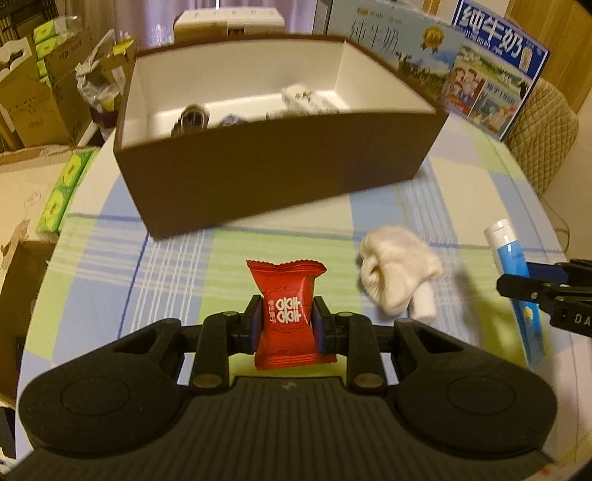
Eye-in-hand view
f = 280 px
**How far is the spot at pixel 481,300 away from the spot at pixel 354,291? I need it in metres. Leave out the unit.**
0.169

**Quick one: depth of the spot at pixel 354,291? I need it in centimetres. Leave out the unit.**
25.9

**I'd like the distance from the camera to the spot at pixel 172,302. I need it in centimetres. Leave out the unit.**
23.1

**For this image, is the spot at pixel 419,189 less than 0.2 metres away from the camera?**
no

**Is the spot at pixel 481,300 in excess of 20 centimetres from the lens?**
yes

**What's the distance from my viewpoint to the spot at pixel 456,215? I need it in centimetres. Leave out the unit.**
33.7

